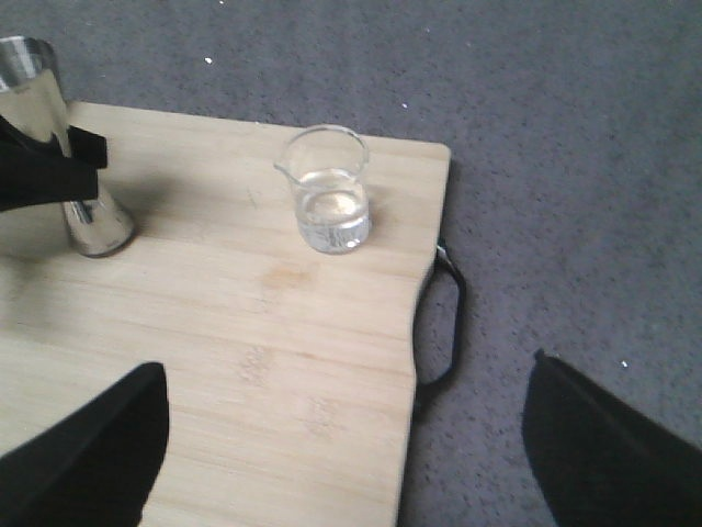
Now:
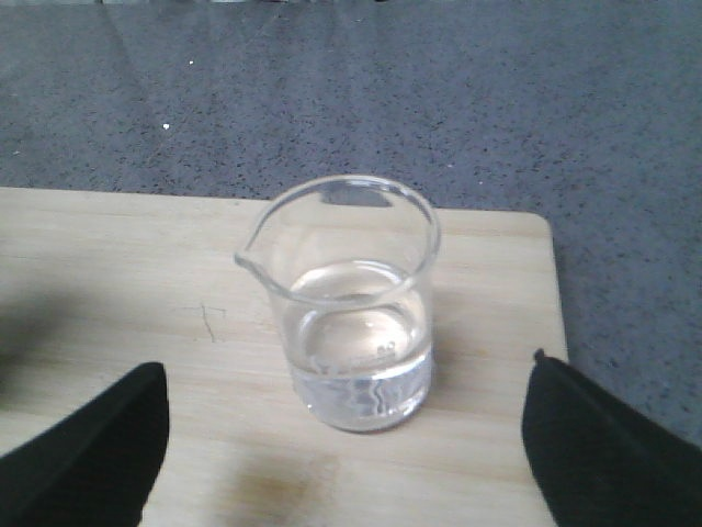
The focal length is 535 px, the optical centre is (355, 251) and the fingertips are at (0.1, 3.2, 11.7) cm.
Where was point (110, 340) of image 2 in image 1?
[199, 205]
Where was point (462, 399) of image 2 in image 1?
[382, 241]
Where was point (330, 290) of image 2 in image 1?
[319, 182]
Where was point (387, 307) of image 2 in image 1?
[346, 192]
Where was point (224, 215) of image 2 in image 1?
[256, 134]
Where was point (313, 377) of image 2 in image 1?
[309, 224]
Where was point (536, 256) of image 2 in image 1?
[437, 170]
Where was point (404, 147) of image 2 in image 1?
[375, 89]
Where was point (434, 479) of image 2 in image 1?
[364, 273]
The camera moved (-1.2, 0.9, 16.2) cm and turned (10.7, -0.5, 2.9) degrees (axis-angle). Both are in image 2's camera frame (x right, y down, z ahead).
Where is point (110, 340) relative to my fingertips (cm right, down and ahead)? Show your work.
Same point in image 1: (199, 205)
Lens distortion: small
Without the rotation = (199, 205) rotated by (-10.7, 0.5, -2.9) degrees = (204, 313)
Shift in x = 204 − 110 = 94 px
Pixels from centre = 204 − 355 = -151 px
Depth = (focal length × move right − pixels from centre × move ahead) / shift = (535 × (-1.2) − (-151) × 16.2) / 94 = (-642 − (-2446.2)) / 94 = 1804.2 / 94 = 19.2 cm
Right of the camera = (x − centre x) × depth / focal length = (110 − 355) × 19.2 / 535 = -8.8 cm
Down from the camera = (y − centre y) × depth / focal length = (340 − 251) × 19.2 / 535 = 3.2 cm
Offset = (right, down, depth) − fingertips = (-8.8, 3.2, 19.2) − (0.1, 3.2, 11.7) = (-8.9, 0.0, 7.5) cm
Between the fingers? no
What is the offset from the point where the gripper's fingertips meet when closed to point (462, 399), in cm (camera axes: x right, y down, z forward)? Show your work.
Same point in image 1: (382, 241)
Lens distortion: small
Without the rotation = (382, 241) rotated by (-10.7, 0.5, -2.9) degrees = (389, 340)
Shift in x = 389 − 462 = -73 px
Pixels from centre = 389 − 355 = 34 px
Depth = (focal length × move right − pixels from centre × move ahead) / shift = (535 × (-1.2) − 34 × 16.2) / (-73) = (-642 − 550.8) / (-73) = -1192.8 / (-73) = 16.3 cm
Right of the camera = (x − centre x) × depth / focal length = (462 − 355) × 16.3 / 535 = 3.3 cm
Down from the camera = (y − centre y) × depth / focal length = (399 − 251) × 16.3 / 535 = 4.5 cm
Offset = (right, down, depth) − fingertips = (3.3, 4.5, 16.3) − (0.1, 3.2, 11.7) = (3.2, 1.3, 4.6) cm
Between the fingers? no
